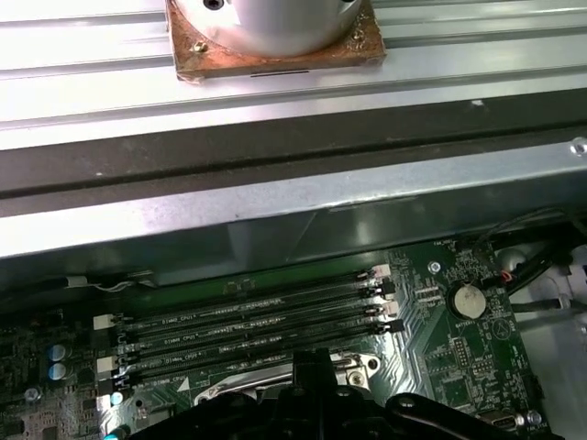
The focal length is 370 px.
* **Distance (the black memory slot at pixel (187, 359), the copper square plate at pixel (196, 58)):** 7.9 inches.
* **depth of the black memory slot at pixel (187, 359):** 7.6 inches.
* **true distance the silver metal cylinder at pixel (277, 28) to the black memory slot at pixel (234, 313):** 7.3 inches.
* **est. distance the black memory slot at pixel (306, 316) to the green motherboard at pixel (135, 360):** 3.7 inches.
